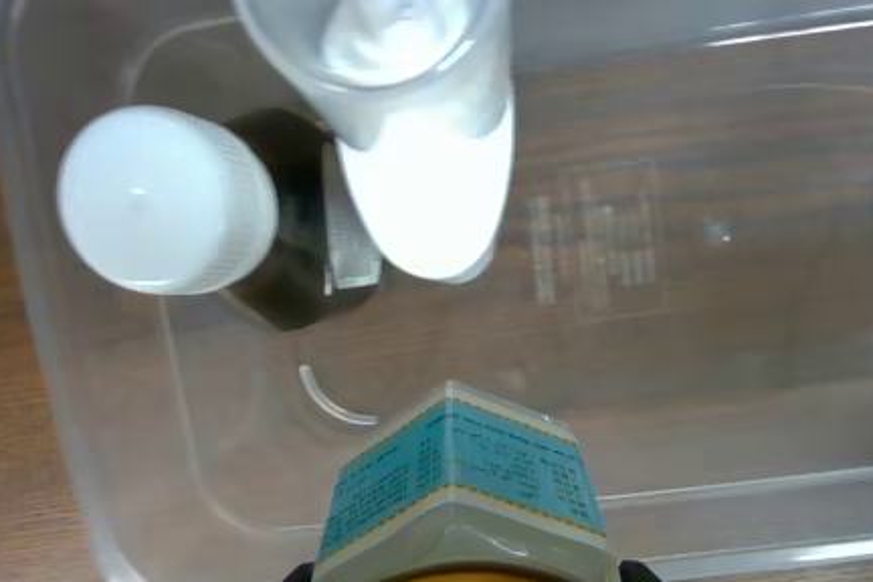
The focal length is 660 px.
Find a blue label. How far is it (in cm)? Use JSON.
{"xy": [461, 447], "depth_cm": 9.1}
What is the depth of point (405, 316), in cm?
22.2
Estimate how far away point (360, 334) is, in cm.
22.3
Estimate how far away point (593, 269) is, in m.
0.218
